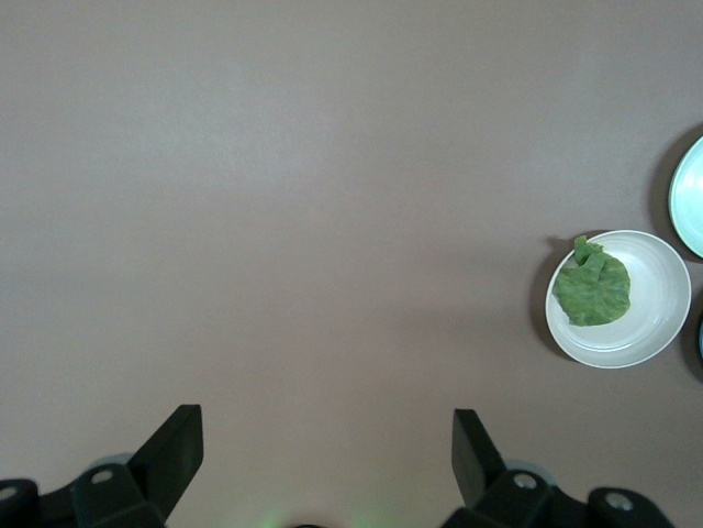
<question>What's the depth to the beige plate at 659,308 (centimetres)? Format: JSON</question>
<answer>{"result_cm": 60.1}</answer>
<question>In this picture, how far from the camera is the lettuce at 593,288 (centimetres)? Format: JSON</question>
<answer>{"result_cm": 59.4}</answer>
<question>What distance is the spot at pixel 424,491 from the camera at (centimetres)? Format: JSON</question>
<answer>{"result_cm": 67.9}</answer>
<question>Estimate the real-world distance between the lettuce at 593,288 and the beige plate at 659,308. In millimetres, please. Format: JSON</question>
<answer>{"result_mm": 104}</answer>
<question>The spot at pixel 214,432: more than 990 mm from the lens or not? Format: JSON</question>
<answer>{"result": false}</answer>
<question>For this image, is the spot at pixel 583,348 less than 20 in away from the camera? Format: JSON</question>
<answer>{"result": false}</answer>
